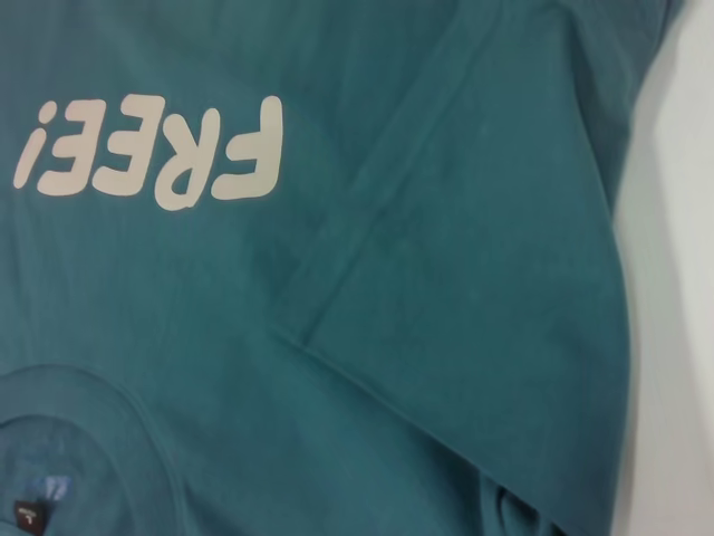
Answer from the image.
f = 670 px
- How far away does the surface at (x=408, y=265) sit from the point where this was shot? I need it in inches. Digits only.
= 10.2
- Which is nearer in depth, the surface at (x=472, y=386) or the surface at (x=230, y=56)?
= surface at (x=472, y=386)
- Measure how far the surface at (x=408, y=265) and the surface at (x=230, y=56) are from each other. I need it in inches. Digits only.
= 6.0
- Please compute the straight-line distance between the surface at (x=310, y=261) and the surface at (x=177, y=400). I need it in inches. Digits only.
= 3.3
